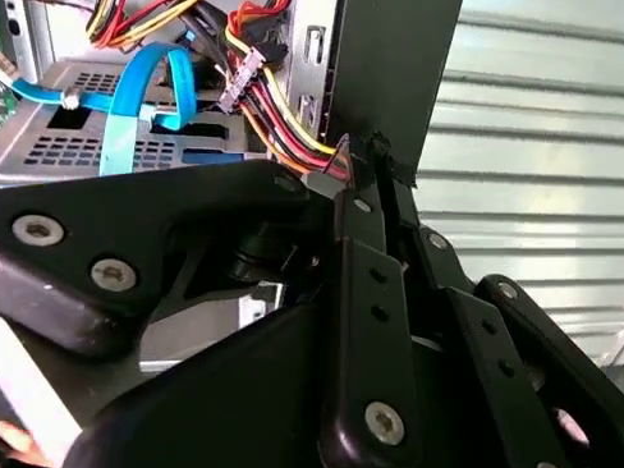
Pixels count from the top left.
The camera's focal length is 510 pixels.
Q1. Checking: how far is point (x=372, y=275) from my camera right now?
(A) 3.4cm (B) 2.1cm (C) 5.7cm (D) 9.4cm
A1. D

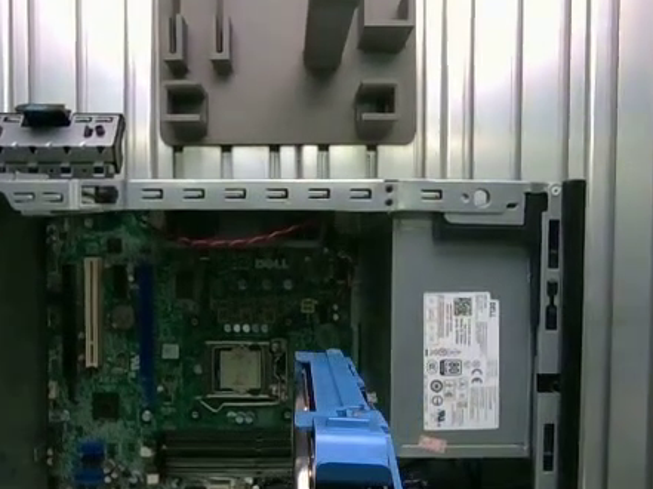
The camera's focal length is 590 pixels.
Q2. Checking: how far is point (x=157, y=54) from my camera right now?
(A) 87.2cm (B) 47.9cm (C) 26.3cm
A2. B

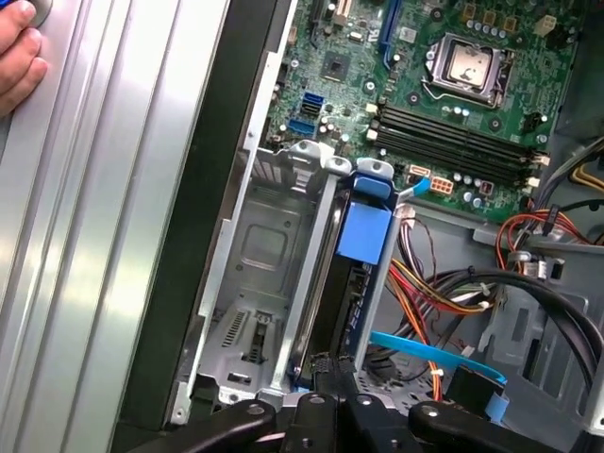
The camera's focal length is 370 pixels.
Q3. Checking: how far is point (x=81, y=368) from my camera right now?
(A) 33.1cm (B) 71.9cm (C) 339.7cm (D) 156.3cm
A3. A

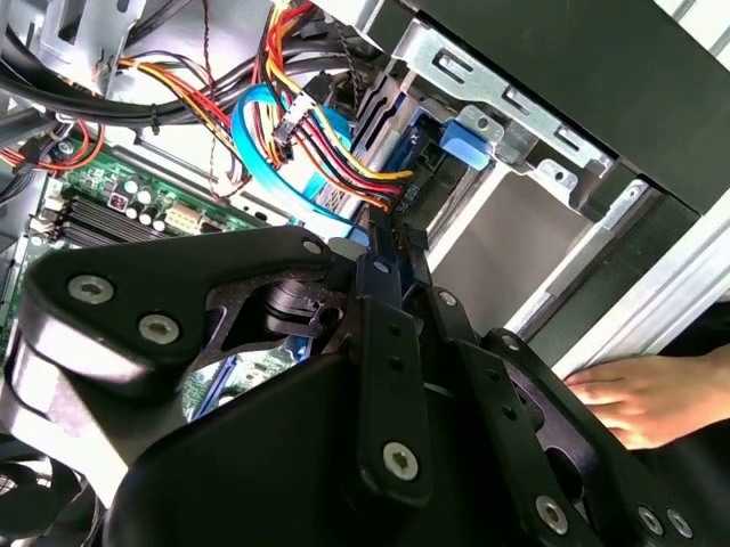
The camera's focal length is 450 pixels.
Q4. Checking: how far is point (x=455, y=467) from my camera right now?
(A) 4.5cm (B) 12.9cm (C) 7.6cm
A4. C

